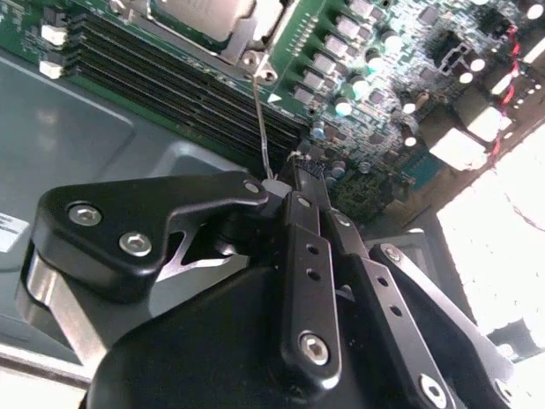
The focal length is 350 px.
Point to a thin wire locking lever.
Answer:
(264, 144)

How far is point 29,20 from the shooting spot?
0.614ft

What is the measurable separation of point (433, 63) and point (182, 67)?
13.5 cm

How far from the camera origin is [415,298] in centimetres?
10.6

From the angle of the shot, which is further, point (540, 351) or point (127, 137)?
point (127, 137)

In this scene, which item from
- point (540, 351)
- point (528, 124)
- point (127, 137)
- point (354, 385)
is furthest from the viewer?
point (127, 137)

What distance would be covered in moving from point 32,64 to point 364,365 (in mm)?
237

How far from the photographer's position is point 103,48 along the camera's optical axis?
0.189m

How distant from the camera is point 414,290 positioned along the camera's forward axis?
0.351 feet

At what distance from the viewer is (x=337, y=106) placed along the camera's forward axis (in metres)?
0.193

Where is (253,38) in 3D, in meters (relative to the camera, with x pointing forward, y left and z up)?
(0.174, 0.010, 0.084)

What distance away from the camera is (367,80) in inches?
7.42

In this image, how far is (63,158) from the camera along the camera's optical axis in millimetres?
175

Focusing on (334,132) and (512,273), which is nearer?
(512,273)

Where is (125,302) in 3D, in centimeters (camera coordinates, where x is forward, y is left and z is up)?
(7.2, 3.0, -2.0)

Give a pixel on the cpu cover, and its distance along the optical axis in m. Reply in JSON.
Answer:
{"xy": [250, 27], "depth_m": 0.171}

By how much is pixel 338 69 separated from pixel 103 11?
0.127m

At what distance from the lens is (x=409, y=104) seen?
18.4 cm

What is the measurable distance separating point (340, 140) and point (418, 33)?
7.1 cm
